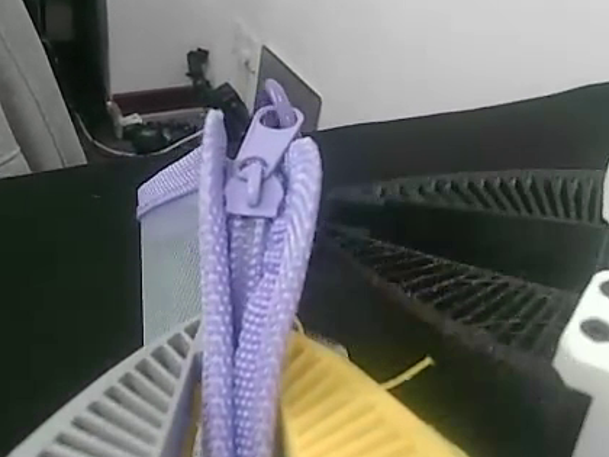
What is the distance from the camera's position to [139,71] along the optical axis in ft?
5.541

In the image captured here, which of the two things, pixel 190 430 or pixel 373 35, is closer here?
pixel 190 430

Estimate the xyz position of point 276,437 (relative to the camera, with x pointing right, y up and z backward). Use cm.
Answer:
(-0.5, -3.3, -10.7)

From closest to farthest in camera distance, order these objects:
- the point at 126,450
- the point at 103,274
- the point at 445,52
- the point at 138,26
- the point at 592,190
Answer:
the point at 126,450, the point at 592,190, the point at 103,274, the point at 445,52, the point at 138,26

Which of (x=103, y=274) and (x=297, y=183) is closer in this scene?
(x=297, y=183)

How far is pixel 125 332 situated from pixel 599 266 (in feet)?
1.044

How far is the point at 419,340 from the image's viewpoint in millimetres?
124

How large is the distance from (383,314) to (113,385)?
0.182 ft

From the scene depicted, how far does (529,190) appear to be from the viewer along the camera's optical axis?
0.161 metres

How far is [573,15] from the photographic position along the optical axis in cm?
75.0

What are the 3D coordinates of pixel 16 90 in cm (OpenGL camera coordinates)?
(-23.8, 11.4, -54.0)

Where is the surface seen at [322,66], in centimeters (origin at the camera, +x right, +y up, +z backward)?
(3.6, 32.1, -129.3)

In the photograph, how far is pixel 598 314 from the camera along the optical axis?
0.337 ft

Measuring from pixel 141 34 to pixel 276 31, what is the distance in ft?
1.325

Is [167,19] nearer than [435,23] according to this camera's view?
No

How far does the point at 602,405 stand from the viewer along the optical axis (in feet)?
0.309

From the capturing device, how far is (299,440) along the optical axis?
3.92 inches

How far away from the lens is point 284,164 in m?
0.124

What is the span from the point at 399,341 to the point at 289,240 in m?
0.034

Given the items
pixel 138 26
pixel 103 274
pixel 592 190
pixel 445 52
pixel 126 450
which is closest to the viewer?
pixel 126 450

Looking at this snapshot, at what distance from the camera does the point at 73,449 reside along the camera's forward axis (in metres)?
0.091

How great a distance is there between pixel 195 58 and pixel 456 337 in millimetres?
1723

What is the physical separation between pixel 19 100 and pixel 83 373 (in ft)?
0.904
